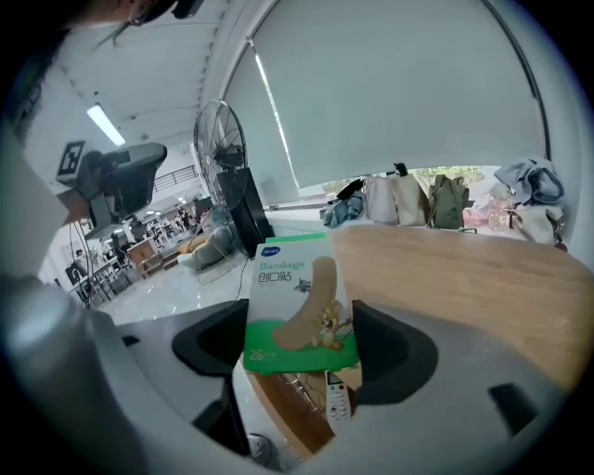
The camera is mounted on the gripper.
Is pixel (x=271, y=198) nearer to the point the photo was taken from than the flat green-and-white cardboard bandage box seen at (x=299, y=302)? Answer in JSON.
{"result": false}

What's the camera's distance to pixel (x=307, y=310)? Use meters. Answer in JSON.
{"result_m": 0.078}

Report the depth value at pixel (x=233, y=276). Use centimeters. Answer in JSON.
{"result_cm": 139.6}

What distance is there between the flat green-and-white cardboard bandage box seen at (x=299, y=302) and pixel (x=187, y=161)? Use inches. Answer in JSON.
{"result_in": 355.0}

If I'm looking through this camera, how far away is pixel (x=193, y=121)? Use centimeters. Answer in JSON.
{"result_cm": 240.1}

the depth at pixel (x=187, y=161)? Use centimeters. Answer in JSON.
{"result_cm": 582.1}

